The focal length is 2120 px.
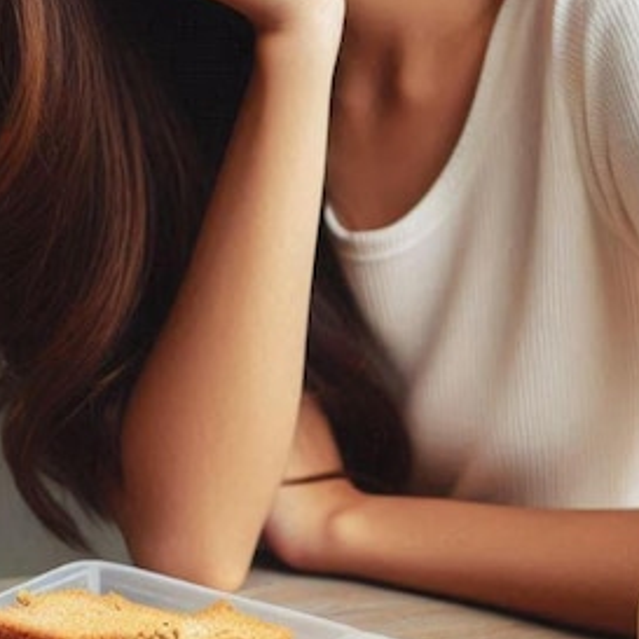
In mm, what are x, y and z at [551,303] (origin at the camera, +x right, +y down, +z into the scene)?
(150, -10, 1373)

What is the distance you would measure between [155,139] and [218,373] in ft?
0.62

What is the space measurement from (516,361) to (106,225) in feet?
0.93

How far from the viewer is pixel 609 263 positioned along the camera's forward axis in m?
1.36

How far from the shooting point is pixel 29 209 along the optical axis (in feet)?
4.38

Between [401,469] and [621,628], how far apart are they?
0.37 meters

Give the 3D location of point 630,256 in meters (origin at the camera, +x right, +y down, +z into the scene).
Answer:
(0.20, -0.04, 1.35)

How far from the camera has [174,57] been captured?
1.40 metres

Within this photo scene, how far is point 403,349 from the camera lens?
1445 mm

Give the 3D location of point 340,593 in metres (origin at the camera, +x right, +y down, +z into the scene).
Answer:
(0.01, 0.15, 1.17)

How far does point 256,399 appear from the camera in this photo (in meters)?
1.25

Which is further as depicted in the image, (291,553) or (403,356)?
(403,356)

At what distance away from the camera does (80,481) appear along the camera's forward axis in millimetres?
1342

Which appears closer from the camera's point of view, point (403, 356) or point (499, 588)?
point (499, 588)

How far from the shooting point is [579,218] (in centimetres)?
135

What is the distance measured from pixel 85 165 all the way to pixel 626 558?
42 cm

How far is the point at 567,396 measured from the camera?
4.56 ft

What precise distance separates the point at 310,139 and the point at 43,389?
0.24m

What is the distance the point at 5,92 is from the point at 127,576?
411 mm

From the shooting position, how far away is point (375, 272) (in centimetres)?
141

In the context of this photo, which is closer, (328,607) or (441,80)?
(328,607)
